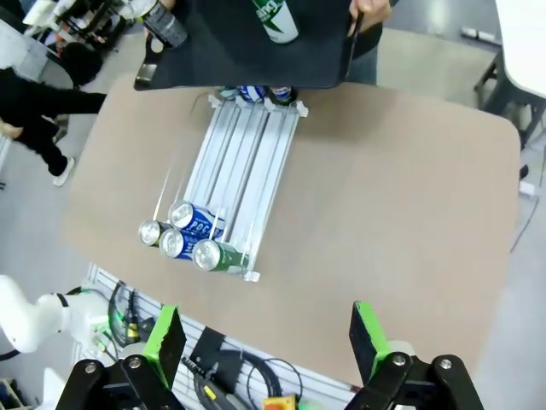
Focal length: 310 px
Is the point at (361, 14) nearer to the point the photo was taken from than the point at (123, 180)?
yes
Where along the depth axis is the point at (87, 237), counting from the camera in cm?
79.4 centimeters
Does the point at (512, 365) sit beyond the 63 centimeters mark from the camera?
yes
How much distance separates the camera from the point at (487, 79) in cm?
125.7 centimeters
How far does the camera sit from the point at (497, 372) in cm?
105.6 centimeters
